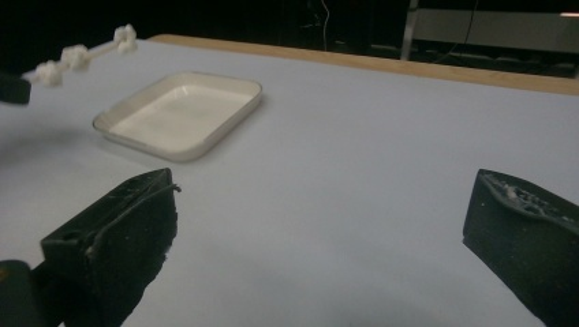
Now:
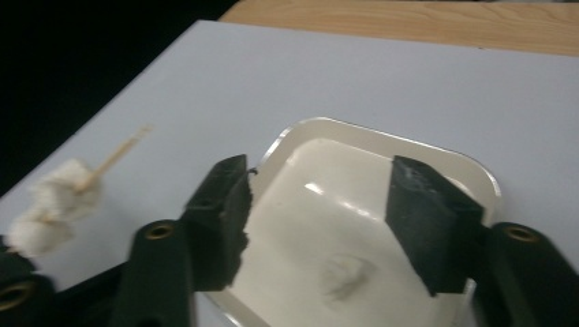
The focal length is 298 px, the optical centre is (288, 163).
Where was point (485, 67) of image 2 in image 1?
[282, 64]
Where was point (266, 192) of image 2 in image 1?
[148, 105]
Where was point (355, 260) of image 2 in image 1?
[191, 123]
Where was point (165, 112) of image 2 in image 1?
[82, 77]
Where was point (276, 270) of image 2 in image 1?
[145, 130]
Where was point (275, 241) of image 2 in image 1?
[148, 121]
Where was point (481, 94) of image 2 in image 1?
[276, 72]
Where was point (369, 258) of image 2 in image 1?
[199, 122]
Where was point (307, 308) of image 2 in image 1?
[159, 140]
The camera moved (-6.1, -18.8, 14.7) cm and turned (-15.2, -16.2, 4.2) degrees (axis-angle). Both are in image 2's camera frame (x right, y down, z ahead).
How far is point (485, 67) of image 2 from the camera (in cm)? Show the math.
Same point in image 1: (282, 64)
Lens distortion: small
With the camera's turn undone = (282, 64) rotated by (15.2, 16.2, -4.2) degrees = (362, -43)
Disparity in x = 362 - 485 = -123 px
Pixels from centre = 362 - 288 = 74 px
Depth = (focal length · move right - pixels from centre · move ahead) / disparity = (298 · (-6.1) - 74 · 14.7) / (-123) = (-1817.8 - 1087.8) / (-123) = -2905.6 / (-123) = 23.6 cm
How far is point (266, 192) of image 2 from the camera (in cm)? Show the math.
Same point in image 1: (148, 105)
Lens distortion: small
With the camera's turn undone = (148, 105) rotated by (15.2, 16.2, -4.2) degrees = (228, 33)
Disparity in y = 33 - 192 = -159 px
Pixels from centre = 33 - 163 = -130 px
Depth = (focal length · move down - pixels from centre · move ahead) / disparity = (298 · (-18.8) - (-130) · 14.7) / (-159) = (-5602.4 - (-1911)) / (-159) = -3691.4 / (-159) = 23.2 cm
